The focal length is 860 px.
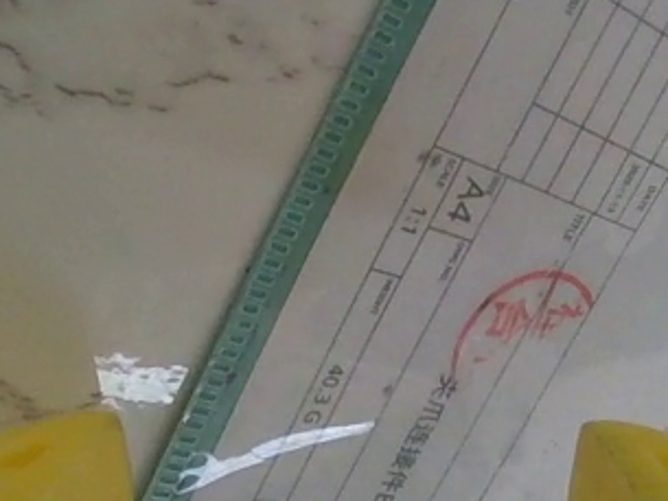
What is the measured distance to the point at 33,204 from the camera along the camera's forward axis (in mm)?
84

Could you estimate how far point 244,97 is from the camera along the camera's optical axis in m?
0.088

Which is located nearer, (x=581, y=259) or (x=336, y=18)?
(x=336, y=18)

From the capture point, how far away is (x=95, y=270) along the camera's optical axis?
3.55 inches

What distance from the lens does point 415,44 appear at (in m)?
0.094

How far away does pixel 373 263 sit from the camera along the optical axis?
0.350 ft

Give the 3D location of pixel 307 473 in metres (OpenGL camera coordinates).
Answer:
(-0.004, -0.030, -0.119)

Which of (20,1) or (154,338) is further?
(154,338)

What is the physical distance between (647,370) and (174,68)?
0.324ft

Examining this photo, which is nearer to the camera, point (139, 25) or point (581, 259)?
point (139, 25)

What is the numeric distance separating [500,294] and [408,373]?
0.017m

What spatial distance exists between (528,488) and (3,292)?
0.309 ft

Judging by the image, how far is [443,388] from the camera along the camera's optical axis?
0.404 feet

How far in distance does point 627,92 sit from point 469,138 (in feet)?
0.082

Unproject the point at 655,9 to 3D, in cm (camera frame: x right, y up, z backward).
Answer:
(4.1, 3.1, -10.7)

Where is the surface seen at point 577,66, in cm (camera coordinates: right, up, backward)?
(3.1, 2.3, -10.6)

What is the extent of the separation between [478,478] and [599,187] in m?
0.050

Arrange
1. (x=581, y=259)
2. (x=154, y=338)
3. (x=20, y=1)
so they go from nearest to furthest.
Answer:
1. (x=20, y=1)
2. (x=154, y=338)
3. (x=581, y=259)

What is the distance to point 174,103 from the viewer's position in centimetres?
8.5

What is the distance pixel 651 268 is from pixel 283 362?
0.061 metres

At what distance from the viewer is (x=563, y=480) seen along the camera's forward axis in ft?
0.485

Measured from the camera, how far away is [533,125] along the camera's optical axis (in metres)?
0.108

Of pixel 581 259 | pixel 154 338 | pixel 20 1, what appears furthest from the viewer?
pixel 581 259
